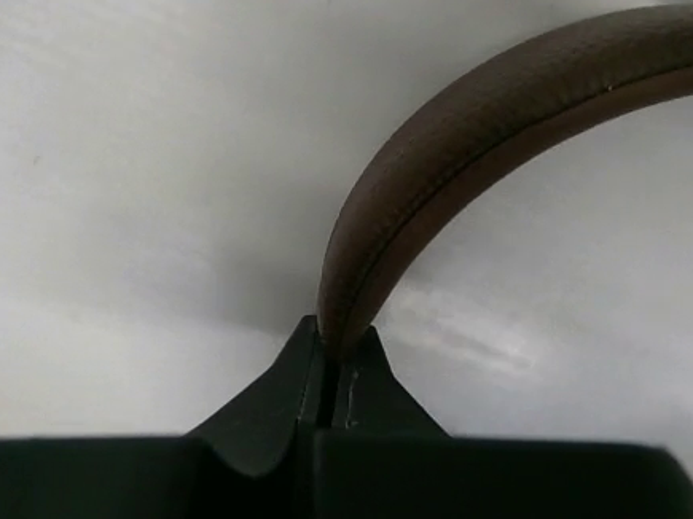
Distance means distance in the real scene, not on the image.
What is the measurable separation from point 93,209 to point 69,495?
116 mm

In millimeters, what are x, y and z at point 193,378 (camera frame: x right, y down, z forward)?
(-38, 30, 157)

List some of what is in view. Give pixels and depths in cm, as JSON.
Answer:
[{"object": "brown headband", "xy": [524, 115], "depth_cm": 9.6}]

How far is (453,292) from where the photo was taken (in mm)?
151

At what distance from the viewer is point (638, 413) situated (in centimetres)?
16.9

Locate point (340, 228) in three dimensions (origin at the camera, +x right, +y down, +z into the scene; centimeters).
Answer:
(-0.1, -0.6, 12.0)

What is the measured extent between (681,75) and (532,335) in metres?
0.079

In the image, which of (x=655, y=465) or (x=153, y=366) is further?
(x=153, y=366)

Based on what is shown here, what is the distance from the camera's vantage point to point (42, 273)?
5.66 inches

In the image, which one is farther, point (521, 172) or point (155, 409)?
point (155, 409)

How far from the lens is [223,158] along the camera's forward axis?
0.442 feet

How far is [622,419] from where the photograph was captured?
0.556 ft

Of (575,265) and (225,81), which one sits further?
(575,265)

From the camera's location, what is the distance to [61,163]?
0.134 meters

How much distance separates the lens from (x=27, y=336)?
5.92 inches

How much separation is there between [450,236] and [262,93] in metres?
0.053

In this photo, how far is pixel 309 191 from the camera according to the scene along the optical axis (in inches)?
5.45

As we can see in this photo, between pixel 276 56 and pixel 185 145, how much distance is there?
0.088ft
